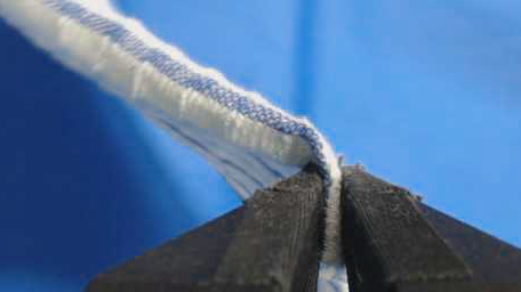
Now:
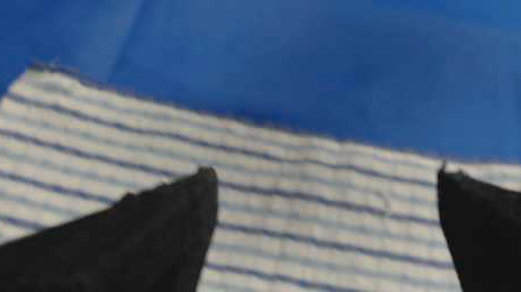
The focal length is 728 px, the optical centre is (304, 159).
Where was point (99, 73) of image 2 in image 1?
out of view
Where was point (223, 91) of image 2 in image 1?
out of view
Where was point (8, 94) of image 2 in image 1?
out of view
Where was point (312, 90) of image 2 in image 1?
out of view
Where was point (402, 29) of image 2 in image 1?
out of view
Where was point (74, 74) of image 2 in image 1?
out of view
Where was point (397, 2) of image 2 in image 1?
out of view
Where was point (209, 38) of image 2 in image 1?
out of view
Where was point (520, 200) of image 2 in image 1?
on the gripper
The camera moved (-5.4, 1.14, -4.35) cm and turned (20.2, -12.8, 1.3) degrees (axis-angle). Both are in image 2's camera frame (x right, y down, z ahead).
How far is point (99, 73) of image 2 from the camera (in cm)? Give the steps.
In image 1: out of view, so can't triangulate
Depth ≈ 48.1 cm
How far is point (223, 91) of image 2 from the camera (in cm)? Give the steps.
In image 1: out of view, so can't triangulate
Depth ≈ 48.0 cm
